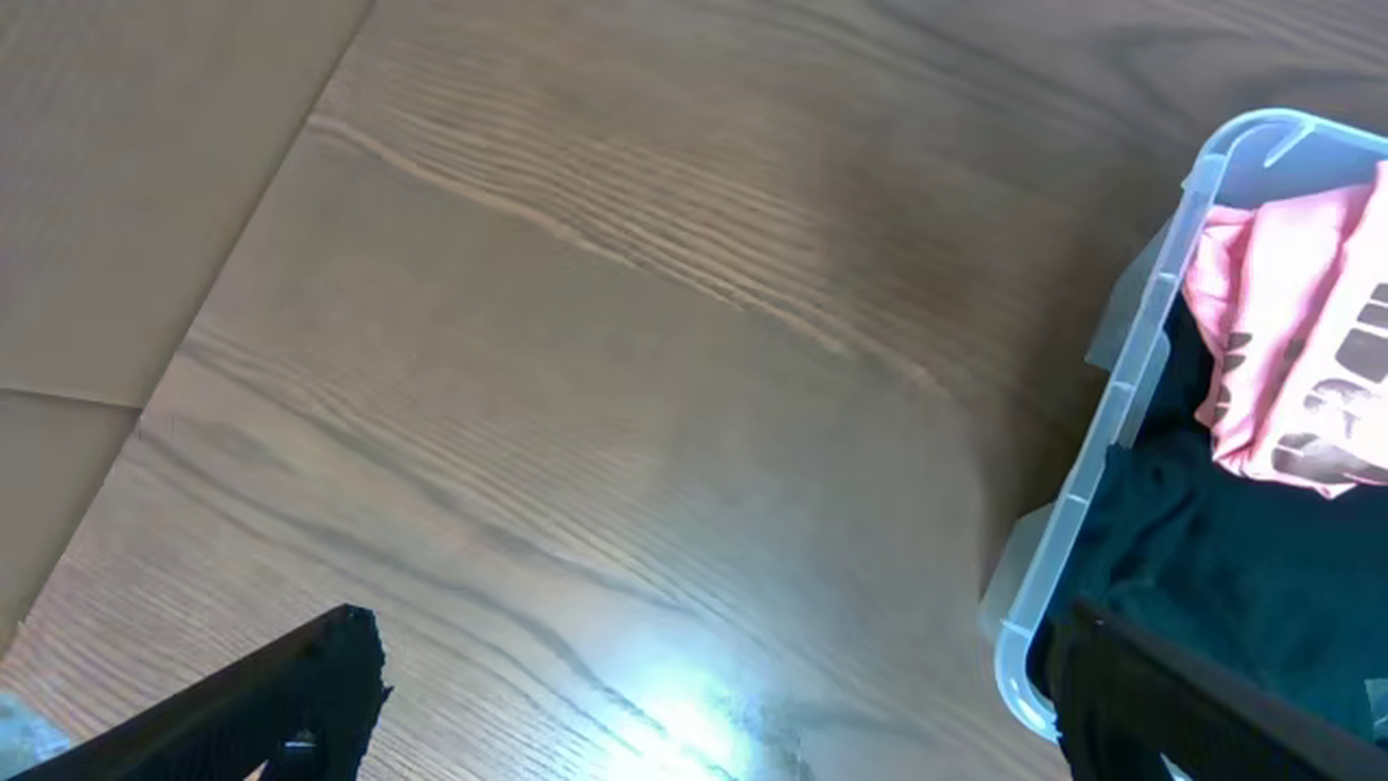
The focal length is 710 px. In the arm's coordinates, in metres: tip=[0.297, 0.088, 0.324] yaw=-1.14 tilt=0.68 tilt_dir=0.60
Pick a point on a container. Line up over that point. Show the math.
Container: pixel (1280, 155)
Where the gripper would land: (773, 564)
Error right in the image ≈ 0.233 m
Error up in the image ≈ 0.184 m
Image right, in the arm's axes = (cos(yaw), sin(yaw)) = (cos(-1.14), sin(-1.14)) = (0.418, -0.909)
Image up, in the arm's axes = (-sin(yaw), cos(yaw)) = (0.909, 0.418)
Move = error right × image right + error up × image up = 0.233 × (0.418, -0.909) + 0.184 × (0.909, 0.418) = (0.265, -0.135) m
New position = tip + move = (0.297, 0.088) + (0.265, -0.135) = (0.562, -0.047) m
Length of the move = √(0.265² + (-0.135)²) = 0.297 m
Lined up before the move (within 0.02 m)? 0.297 ≥ 0.02, so no
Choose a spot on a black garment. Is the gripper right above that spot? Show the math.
Black garment: pixel (1230, 560)
Where the gripper would land: (773, 564)
Error right in the image ≈ 0.185 m
Error up in the image ≈ 0.007 m
Image right, in the arm's axes = (cos(yaw), sin(yaw)) = (cos(-1.14), sin(-1.14)) = (0.418, -0.909)
Image up, in the arm's axes = (-sin(yaw), cos(yaw)) = (0.909, 0.418)
Move = error right × image right + error up × image up = 0.185 × (0.418, -0.909) + 0.007 × (0.909, 0.418) = (0.084, -0.165) m
New position = tip + move = (0.297, 0.088) + (0.084, -0.165) = (0.381, -0.077) m
Length of the move = √(0.084² + (-0.165)²) = 0.185 m
Lined up (within 0.02 m)? 0.185 ≥ 0.02, so no
